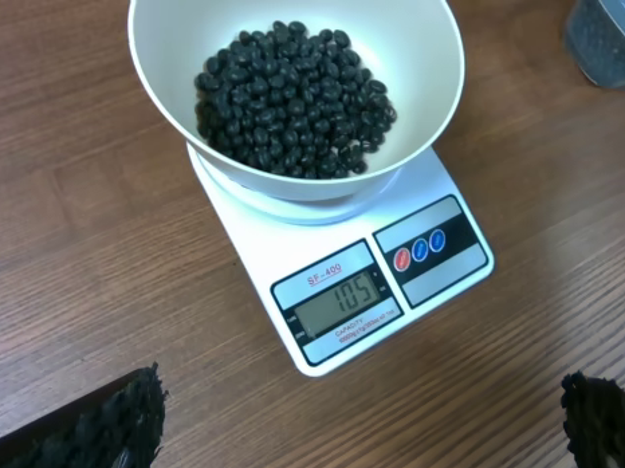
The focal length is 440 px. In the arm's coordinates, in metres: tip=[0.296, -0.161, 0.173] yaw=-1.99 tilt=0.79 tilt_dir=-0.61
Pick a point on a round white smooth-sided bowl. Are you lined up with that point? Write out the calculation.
Round white smooth-sided bowl: pixel (405, 35)
Going straight down, the gripper lands at: (317, 388)
Offset right in the picture ≈ 0.040 m
Offset up in the picture ≈ 0.215 m
Picture right, in the arm's axes = (cos(yaw), sin(yaw)) = (cos(-1.99), sin(-1.99)) = (-0.407, -0.913)
Picture up, in the arm's axes = (-sin(yaw), cos(yaw)) = (0.913, -0.407)
Move = offset right * picture right + offset up * picture up = 0.040 * (-0.407, -0.913) + 0.215 * (0.913, -0.407) = (0.180, -0.124) m
New position = tip + move = (0.296, -0.161) + (0.180, -0.124) = (0.476, -0.285) m
Distance to move = sqrt(0.180^2 + (-0.124)^2) = 0.219 m
Lined up (within 0.02 m)? 0.219 >= 0.02, so no
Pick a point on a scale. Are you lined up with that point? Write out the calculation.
Scale: pixel (361, 259)
Going straight down, the gripper lands at: (317, 388)
Offset right in the picture ≈ 0.022 m
Offset up in the picture ≈ 0.078 m
Picture right, in the arm's axes = (cos(yaw), sin(yaw)) = (cos(-1.99), sin(-1.99)) = (-0.407, -0.913)
Picture up, in the arm's axes = (-sin(yaw), cos(yaw)) = (0.913, -0.407)
Move = offset right * picture right + offset up * picture up = 0.022 * (-0.407, -0.913) + 0.078 * (0.913, -0.407) = (0.062, -0.052) m
New position = tip + move = (0.296, -0.161) + (0.062, -0.052) = (0.358, -0.213) m
Distance to move = sqrt(0.062^2 + (-0.052)^2) = 0.081 m
Lined up (within 0.02 m)? 0.081 >= 0.02, so no
